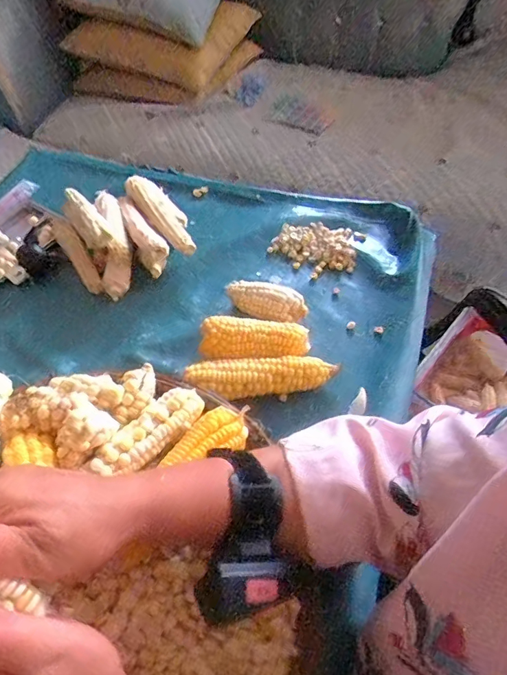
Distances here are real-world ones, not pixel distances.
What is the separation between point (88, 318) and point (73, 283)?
0.065 m

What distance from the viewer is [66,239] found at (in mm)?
636

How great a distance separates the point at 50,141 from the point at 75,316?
115.4 centimetres

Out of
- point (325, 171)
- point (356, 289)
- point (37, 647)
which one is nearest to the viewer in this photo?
point (37, 647)

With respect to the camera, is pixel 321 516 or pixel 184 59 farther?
pixel 184 59

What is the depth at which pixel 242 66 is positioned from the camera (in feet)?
4.494

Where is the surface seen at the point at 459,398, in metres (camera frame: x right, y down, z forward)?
(0.401, 0.118, 0.869)

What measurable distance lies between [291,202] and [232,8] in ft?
3.187

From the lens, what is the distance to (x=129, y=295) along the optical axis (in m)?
0.583

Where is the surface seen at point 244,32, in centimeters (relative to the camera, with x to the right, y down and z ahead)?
(-2.5, -88.3, 129.5)

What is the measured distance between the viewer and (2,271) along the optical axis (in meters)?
0.613

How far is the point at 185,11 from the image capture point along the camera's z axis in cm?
127.1

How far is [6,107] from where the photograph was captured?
4.457 ft

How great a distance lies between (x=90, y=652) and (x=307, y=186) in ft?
3.960

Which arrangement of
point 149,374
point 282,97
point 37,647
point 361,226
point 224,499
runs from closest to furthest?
1. point 37,647
2. point 224,499
3. point 149,374
4. point 361,226
5. point 282,97

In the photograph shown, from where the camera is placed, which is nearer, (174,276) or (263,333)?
(263,333)

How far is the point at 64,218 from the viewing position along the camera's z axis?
0.659 metres

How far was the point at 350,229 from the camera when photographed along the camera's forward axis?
2.113 feet

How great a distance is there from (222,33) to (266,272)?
107.6 cm

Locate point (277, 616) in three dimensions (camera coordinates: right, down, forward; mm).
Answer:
(17, 204, 327)

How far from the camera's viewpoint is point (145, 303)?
1.888 ft

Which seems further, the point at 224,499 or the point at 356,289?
the point at 356,289

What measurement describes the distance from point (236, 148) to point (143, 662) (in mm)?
1215
